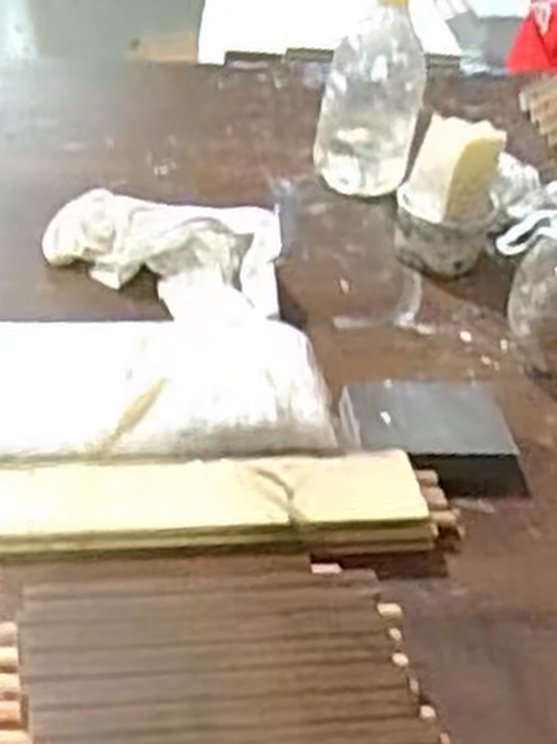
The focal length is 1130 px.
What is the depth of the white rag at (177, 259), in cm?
83.6
